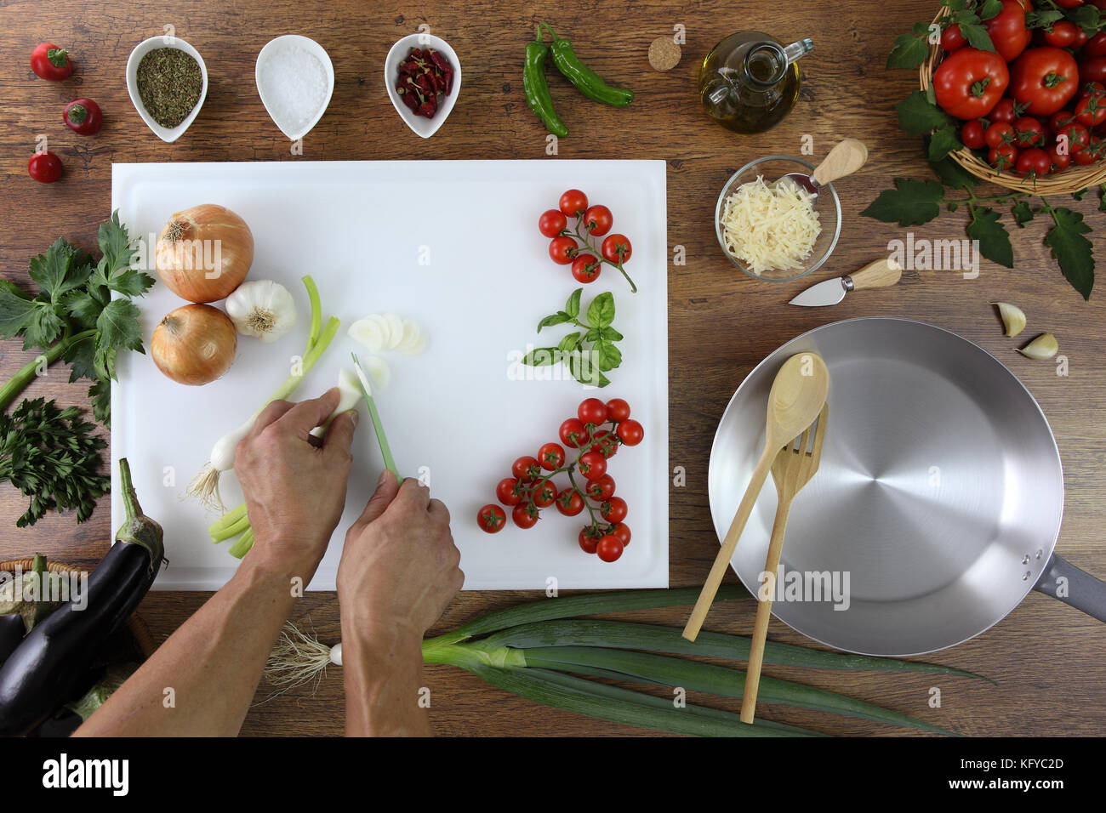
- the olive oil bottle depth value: 62.8 cm
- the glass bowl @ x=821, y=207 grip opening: 10.7 cm
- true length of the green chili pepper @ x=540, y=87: 9.5 cm
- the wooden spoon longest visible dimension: 25.3 cm
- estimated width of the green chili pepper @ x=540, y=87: 2.1 cm
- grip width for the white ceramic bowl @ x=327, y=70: 6.7 cm
